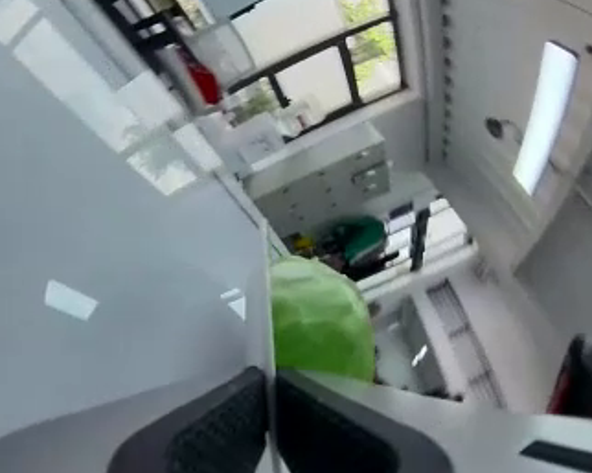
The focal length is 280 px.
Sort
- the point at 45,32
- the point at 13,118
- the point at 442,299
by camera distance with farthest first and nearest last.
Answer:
the point at 442,299, the point at 45,32, the point at 13,118

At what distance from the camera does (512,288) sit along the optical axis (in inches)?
110.96

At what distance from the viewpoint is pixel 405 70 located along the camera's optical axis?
9.865 ft

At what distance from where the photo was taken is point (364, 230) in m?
4.302

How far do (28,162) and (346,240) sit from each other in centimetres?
427.4

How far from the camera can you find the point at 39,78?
10.6 cm

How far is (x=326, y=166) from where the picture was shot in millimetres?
2948

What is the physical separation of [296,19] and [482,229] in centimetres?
314.3

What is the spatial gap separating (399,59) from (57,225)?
375.2 centimetres

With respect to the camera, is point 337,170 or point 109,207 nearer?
point 109,207

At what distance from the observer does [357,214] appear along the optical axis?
4.448 m

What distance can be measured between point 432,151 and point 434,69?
50.00 inches

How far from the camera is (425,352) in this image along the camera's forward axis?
7.006m

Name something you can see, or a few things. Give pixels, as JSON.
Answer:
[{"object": "cabbage", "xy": [318, 321]}]

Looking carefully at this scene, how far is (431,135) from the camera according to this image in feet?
11.409

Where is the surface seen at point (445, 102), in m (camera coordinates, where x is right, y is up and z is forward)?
(1.866, 1.627, 3.073)

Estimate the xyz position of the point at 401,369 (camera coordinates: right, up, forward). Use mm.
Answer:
(2981, -3633, 7164)

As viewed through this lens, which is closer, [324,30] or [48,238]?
[48,238]
